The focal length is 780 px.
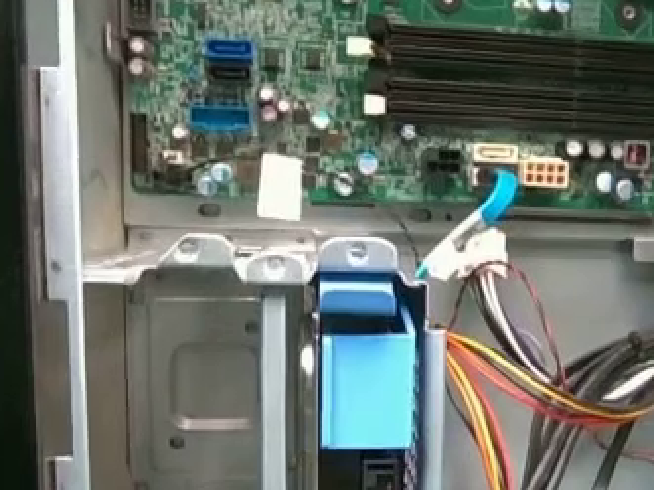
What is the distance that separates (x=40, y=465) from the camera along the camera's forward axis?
6.34 inches

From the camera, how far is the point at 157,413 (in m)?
0.333

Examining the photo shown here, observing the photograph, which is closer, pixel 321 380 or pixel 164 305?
pixel 321 380

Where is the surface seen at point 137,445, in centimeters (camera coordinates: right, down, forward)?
(-7.8, 8.4, 33.2)

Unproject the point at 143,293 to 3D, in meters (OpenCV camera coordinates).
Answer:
(-0.073, 0.021, 0.331)

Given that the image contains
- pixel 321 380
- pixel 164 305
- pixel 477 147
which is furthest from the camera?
pixel 164 305

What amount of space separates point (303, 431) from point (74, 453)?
50 mm

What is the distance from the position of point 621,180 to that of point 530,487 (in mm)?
131

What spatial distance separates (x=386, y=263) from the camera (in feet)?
0.573

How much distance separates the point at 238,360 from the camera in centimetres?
33.5

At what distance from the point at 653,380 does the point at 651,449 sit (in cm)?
6.9

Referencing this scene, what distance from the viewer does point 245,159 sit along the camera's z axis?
315 millimetres

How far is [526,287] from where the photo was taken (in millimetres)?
336

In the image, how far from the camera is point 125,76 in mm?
315

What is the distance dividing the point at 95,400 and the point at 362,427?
132mm

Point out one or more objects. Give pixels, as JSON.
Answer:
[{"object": "cables", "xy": [607, 384]}]

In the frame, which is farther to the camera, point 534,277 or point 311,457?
point 534,277

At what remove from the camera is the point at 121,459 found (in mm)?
311
